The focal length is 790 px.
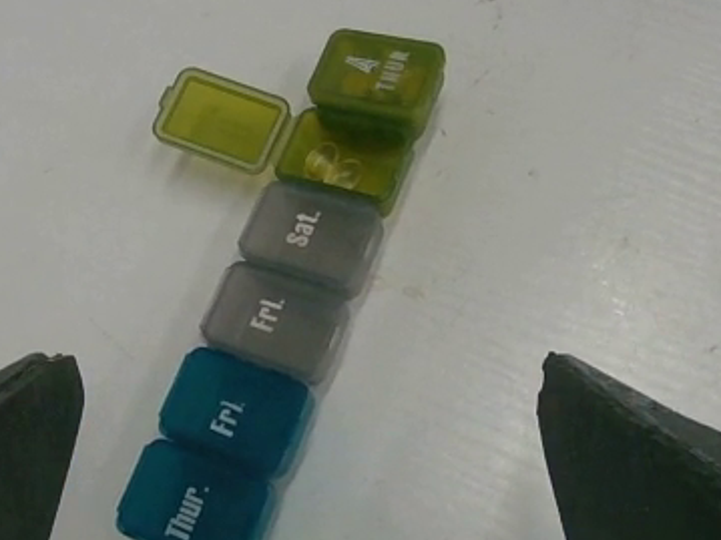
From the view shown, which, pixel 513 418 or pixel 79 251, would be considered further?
pixel 79 251

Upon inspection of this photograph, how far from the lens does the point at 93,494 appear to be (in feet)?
0.787

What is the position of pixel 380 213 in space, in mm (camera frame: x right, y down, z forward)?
(6, -17, 241)

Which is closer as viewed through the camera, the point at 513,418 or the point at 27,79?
the point at 513,418

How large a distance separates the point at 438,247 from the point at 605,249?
0.050m

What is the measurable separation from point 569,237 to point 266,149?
0.325 ft

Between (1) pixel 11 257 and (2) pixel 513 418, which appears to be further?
(1) pixel 11 257

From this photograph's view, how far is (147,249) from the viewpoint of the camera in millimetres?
270

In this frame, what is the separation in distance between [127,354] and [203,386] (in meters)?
0.046

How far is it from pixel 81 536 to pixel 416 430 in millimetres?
108

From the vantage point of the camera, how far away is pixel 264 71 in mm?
291

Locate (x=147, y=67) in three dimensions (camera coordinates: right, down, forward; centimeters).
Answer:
(-8.3, -7.9, 30.1)

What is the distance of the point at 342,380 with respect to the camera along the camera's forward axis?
0.793 feet

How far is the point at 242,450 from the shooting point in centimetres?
21.5

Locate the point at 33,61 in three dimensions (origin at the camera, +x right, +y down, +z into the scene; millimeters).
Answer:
(-133, -85, 312)

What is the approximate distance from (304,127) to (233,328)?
70 millimetres

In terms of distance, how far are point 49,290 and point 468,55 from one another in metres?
0.169

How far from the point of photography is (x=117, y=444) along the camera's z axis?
24.5 centimetres

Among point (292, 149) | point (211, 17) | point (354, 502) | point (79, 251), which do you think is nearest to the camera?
point (354, 502)

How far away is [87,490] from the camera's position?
241 mm

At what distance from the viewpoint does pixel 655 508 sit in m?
0.100

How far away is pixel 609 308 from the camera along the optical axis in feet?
0.782

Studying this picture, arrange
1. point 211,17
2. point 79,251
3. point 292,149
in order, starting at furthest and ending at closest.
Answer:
point 211,17, point 79,251, point 292,149
